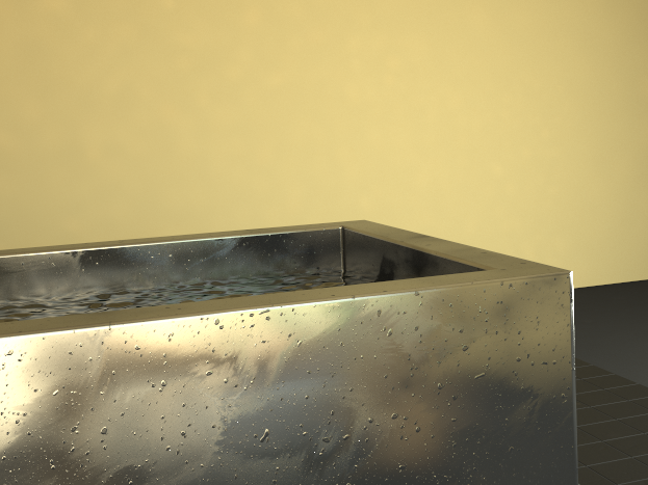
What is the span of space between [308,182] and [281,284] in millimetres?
2625

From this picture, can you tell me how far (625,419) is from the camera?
3.00 metres

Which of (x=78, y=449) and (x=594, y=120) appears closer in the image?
(x=78, y=449)

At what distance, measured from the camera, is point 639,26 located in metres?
5.29

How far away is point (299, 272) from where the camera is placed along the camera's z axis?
2.37 meters

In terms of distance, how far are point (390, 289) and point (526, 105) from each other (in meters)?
3.95

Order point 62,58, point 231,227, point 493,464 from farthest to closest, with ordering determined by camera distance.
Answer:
point 231,227 > point 62,58 > point 493,464

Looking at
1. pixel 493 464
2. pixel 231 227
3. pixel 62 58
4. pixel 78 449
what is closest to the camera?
pixel 78 449

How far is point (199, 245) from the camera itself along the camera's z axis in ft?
7.53

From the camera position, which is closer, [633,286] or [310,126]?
[310,126]

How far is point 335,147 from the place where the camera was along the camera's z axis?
4.85m

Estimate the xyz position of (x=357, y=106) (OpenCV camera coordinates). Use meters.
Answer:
(0.18, -0.72, 4.86)

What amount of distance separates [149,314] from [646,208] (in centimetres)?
465

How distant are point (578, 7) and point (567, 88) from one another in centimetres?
47

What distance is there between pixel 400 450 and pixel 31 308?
1.03 m

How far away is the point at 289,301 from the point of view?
1.37m

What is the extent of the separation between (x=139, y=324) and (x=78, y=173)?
133 inches

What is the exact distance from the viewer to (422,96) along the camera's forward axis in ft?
16.3

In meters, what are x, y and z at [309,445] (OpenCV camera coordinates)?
(-0.02, 0.30, 1.39)

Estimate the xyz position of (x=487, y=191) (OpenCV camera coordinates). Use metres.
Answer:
(0.92, -0.29, 5.12)

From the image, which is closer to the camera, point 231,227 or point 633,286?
point 231,227

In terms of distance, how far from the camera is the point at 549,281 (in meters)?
1.48

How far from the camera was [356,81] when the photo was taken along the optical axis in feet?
15.9
